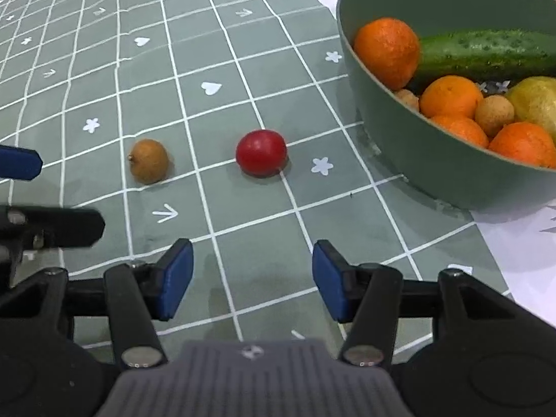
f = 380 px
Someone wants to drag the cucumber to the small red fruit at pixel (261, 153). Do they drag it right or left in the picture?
left
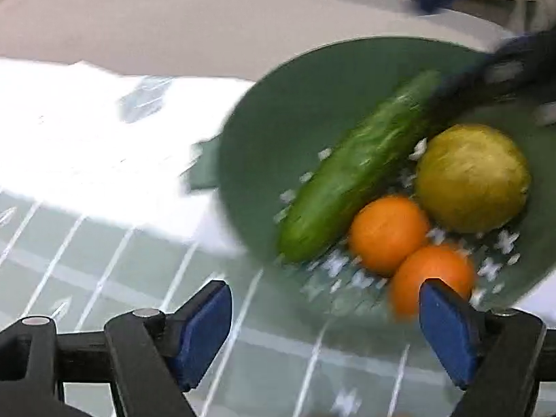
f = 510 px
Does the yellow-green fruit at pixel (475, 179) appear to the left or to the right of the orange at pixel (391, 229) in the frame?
right
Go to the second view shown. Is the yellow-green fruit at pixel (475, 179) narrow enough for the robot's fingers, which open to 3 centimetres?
no
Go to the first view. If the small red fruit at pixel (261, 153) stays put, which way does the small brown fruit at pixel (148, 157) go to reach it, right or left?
right
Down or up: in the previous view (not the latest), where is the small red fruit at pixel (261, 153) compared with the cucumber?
down
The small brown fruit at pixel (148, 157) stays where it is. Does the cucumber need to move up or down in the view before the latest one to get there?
down
